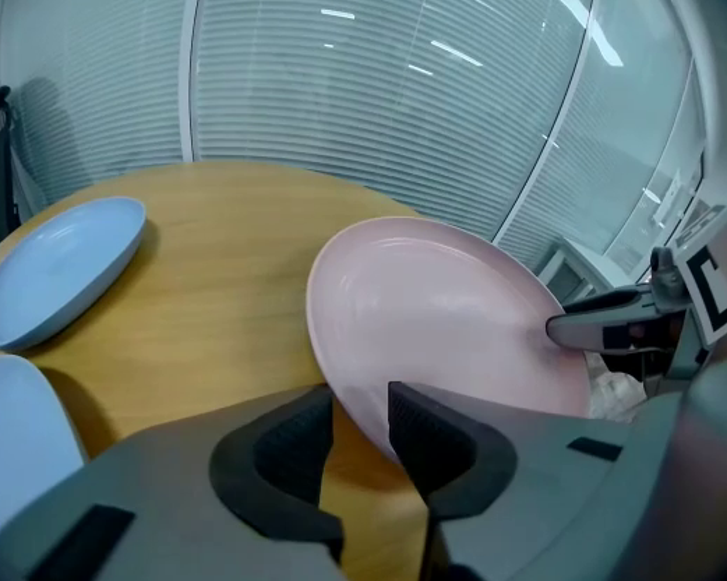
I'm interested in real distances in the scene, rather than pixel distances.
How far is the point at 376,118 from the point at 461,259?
1.669 ft

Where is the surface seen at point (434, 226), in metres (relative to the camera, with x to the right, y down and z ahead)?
(0.072, -0.064, 0.201)

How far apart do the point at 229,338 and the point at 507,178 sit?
3.029ft

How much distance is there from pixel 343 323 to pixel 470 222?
81.6 centimetres

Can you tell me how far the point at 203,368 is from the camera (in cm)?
11.7

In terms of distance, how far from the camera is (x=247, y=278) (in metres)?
0.180

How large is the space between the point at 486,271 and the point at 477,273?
11 mm

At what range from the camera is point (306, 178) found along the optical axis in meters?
0.417

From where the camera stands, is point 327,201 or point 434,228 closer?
point 434,228

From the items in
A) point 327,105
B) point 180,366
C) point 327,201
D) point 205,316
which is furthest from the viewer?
point 327,105

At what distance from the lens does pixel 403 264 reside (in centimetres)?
18.4

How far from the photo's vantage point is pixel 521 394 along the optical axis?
13.7 cm

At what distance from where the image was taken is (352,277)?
15.9cm

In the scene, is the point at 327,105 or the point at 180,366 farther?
the point at 327,105

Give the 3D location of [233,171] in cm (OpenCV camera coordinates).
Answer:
(-28.2, -25.9, 37.6)

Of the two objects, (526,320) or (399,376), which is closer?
(399,376)

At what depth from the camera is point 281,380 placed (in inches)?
4.99

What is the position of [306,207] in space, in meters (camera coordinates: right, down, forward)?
(-0.089, -0.129, 0.308)

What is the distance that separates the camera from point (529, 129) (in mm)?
503

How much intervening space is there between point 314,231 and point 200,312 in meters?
0.167

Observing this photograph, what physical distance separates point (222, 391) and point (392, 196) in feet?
2.197

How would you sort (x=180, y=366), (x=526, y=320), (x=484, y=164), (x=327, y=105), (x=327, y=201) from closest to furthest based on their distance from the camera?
(x=180, y=366) < (x=526, y=320) < (x=327, y=201) < (x=327, y=105) < (x=484, y=164)

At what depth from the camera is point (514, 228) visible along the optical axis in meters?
0.815
